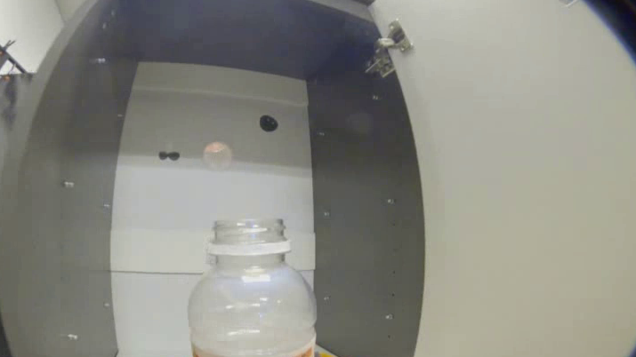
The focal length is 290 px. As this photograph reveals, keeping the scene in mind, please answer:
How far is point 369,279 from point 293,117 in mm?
392

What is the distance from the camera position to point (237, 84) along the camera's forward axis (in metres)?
0.545

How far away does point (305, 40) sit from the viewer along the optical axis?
451 millimetres

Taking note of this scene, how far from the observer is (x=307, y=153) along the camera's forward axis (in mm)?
579

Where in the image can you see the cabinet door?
[530, 197]

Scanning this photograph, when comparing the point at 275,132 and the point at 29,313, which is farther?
the point at 275,132

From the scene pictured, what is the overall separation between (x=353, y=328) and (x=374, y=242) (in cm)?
15.7

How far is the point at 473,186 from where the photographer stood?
0.249 meters

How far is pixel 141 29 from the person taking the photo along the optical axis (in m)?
0.348

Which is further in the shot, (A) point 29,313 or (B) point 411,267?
(B) point 411,267

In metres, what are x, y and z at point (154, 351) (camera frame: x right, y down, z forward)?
(-0.254, 0.327, 0.329)

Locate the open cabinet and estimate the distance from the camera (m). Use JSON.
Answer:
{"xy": [68, 241], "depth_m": 0.179}

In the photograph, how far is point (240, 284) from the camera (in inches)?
4.08

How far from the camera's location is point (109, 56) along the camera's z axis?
260 mm

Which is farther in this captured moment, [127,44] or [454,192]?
[127,44]

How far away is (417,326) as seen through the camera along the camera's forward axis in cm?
27.2

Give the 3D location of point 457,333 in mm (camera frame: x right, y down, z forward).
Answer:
(153, 162, 220)

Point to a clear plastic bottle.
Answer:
[253,348]

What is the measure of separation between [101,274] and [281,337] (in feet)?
1.116

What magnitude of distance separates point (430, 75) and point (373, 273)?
29.6 centimetres
